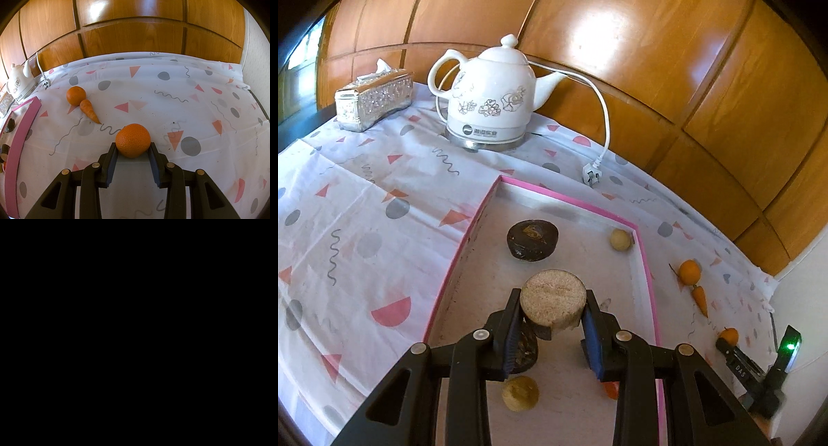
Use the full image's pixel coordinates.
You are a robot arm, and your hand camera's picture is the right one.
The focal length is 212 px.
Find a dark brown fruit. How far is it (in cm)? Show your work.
Pixel: (533, 240)
Opposite edges: (506, 240), (557, 240)
Size in pixels = 557 - 506 = 51 px
Physical size ≈ 4.6 cm
Depth = focal length · physical size / size in pixels = 212 · 4.6 / 51 = 19.1 cm
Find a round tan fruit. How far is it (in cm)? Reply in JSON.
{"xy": [553, 304], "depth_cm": 9.9}
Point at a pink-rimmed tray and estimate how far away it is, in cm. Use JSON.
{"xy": [644, 272], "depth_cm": 21.5}
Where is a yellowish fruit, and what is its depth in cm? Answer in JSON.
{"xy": [520, 393], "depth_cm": 10.6}
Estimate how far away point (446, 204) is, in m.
0.21
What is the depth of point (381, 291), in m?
0.13
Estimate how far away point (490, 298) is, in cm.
16.4
